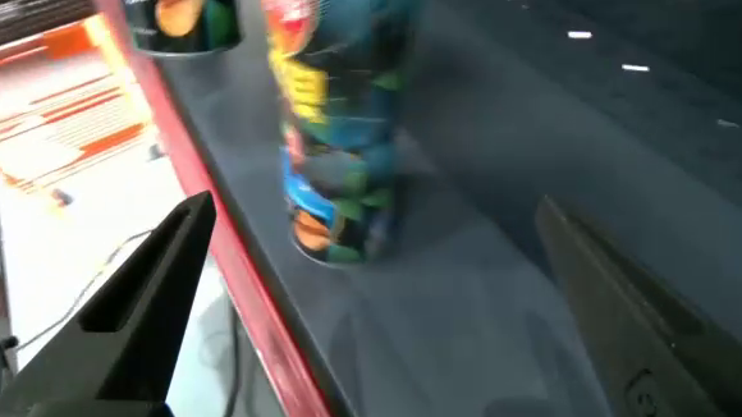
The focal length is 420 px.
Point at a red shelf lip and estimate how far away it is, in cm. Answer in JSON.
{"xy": [301, 397], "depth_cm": 23.2}
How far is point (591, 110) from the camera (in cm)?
34.1
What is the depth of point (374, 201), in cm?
21.9
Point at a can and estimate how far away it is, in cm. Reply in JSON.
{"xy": [181, 21], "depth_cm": 23.0}
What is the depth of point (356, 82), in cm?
16.8
